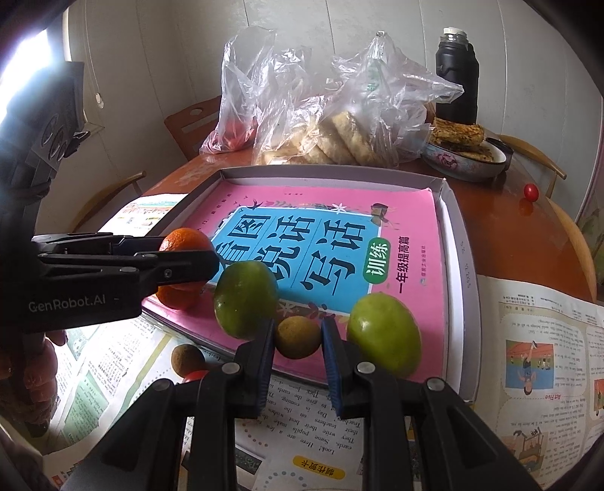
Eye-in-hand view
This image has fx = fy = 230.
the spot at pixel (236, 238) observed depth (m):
0.232
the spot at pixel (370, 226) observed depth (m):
0.211
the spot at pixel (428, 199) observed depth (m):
0.214
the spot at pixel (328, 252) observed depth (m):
0.197
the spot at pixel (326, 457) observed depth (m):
0.098
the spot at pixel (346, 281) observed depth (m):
0.173
